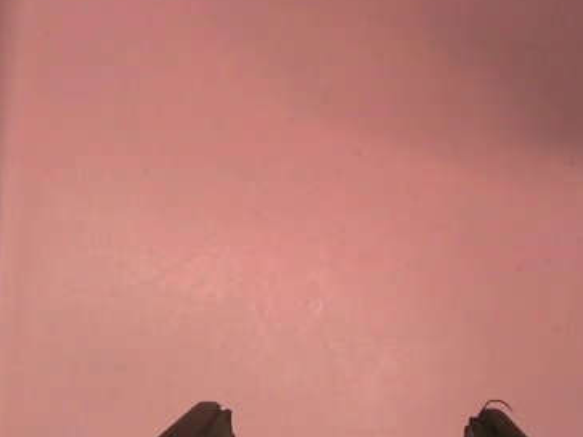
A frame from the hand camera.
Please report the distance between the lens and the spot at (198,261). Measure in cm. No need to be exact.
Around 16 centimetres.
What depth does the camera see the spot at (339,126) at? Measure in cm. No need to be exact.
Around 14 centimetres.
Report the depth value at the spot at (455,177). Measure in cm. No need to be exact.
Around 14 centimetres.
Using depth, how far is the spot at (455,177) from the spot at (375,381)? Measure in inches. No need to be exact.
Around 2 inches.
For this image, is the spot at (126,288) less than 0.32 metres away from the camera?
Yes.
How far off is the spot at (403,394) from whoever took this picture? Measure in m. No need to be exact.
Around 0.16 metres.
